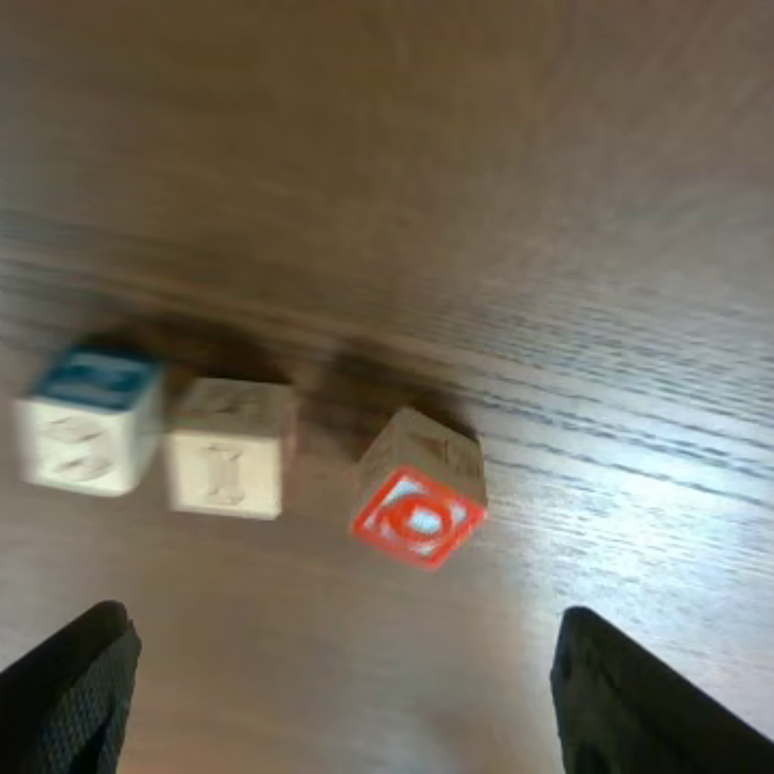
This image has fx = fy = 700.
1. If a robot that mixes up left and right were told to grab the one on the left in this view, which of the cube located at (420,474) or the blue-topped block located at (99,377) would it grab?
The cube
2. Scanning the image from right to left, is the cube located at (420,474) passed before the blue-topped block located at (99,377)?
Yes
